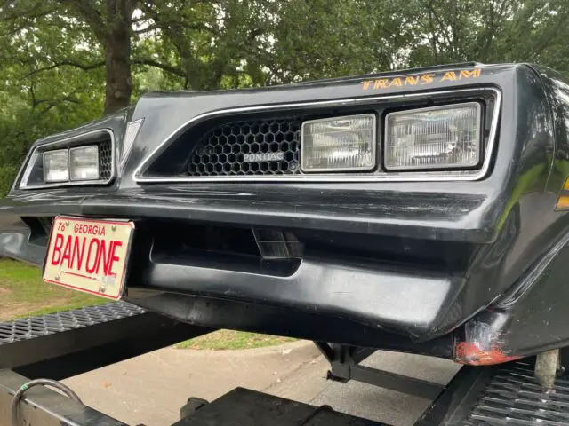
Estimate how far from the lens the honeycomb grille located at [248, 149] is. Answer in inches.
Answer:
~61.8 in
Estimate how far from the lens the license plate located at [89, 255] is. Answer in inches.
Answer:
~58.3 in
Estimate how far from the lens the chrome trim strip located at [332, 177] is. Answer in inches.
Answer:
~54.6 in
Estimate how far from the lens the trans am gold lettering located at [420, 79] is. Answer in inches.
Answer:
~51.3 in
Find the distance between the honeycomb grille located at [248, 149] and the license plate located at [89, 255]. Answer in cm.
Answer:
~37.7 cm
